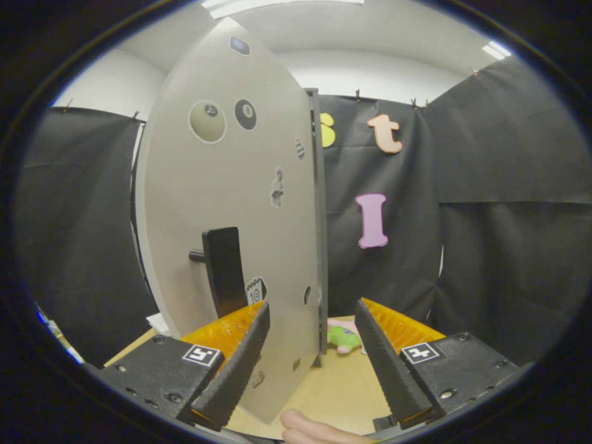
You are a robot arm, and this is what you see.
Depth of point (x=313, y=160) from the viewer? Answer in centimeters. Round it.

43 cm

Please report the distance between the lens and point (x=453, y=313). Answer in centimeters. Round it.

69 cm

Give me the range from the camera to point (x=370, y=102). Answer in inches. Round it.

35 in

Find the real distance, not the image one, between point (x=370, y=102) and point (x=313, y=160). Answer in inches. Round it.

35 in

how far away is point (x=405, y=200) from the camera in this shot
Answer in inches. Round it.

37 in

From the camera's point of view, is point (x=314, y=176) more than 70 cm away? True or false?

false

